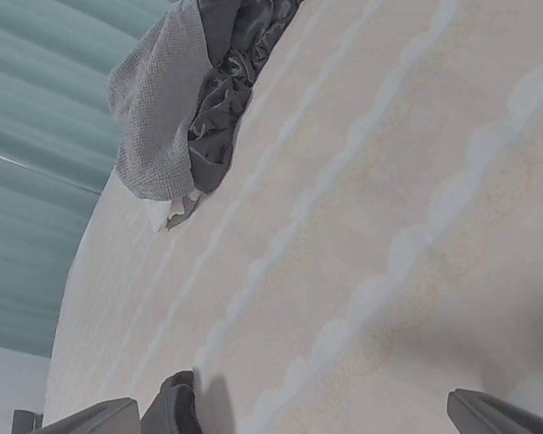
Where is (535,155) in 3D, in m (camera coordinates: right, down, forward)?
(0.097, -0.024, 0.104)

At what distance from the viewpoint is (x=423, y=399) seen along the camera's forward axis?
0.108m

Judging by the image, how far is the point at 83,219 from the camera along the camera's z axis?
1.747m

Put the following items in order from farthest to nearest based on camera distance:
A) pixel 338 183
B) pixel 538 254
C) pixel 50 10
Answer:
pixel 50 10
pixel 338 183
pixel 538 254

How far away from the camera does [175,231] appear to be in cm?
38.2

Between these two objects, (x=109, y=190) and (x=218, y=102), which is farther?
(x=109, y=190)

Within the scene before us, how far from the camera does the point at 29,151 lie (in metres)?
1.445

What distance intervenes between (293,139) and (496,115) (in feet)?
0.472

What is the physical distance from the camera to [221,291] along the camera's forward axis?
0.252m

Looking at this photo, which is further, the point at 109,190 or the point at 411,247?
the point at 109,190

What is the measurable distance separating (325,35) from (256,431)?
0.948 feet

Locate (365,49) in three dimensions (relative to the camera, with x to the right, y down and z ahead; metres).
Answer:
(0.062, -0.112, 0.209)

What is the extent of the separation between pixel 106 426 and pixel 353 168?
0.527 feet

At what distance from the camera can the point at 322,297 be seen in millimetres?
168

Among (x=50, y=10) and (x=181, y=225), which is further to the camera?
(x=50, y=10)

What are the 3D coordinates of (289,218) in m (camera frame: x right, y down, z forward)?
(0.011, 0.001, 0.214)

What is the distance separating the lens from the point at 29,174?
150.9 cm

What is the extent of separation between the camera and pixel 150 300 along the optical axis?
0.379 m

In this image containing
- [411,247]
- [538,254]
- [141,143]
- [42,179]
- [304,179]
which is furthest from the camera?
[42,179]

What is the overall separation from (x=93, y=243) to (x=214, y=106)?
3.014ft

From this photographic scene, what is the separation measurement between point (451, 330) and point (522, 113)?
0.090 m

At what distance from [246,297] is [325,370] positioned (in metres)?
0.086

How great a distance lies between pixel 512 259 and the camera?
101mm
